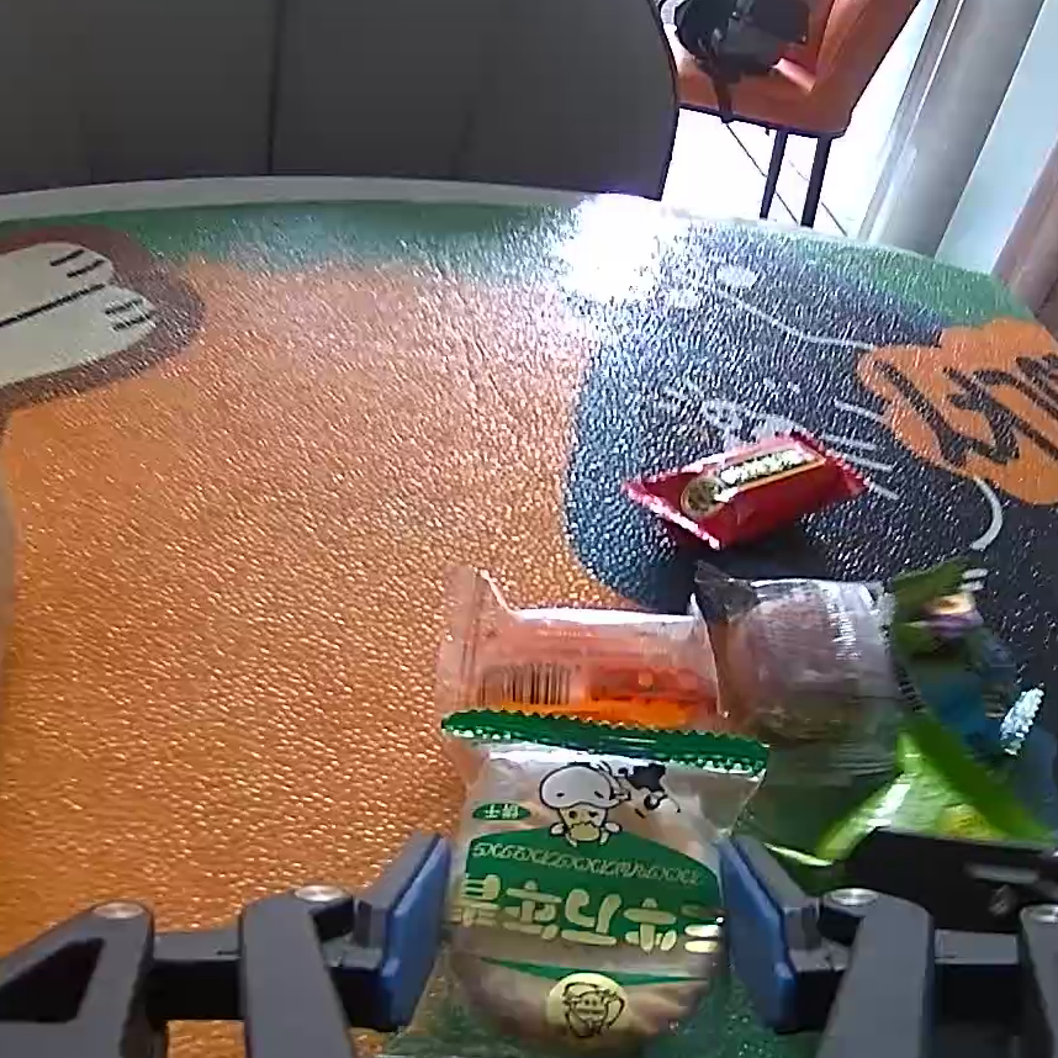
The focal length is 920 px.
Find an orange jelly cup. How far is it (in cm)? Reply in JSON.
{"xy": [576, 662], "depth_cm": 19.8}
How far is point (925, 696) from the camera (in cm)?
21.2
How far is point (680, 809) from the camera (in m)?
0.150
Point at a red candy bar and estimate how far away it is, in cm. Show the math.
Position in the image: (742, 485)
Opposite edges: (733, 451), (761, 537)
Size in the image = √((761 − 733)² + (537 − 451)²) = 90 px
Actual size ≈ 2.6 cm
Distance from the camera = focal length × actual size ÷ size in the image = 920 × 2.6 ÷ 90 = 26.6 cm
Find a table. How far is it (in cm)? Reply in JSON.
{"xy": [279, 455], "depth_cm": 24.7}
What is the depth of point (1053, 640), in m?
0.265
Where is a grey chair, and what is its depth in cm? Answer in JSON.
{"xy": [279, 21], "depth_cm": 44.7}
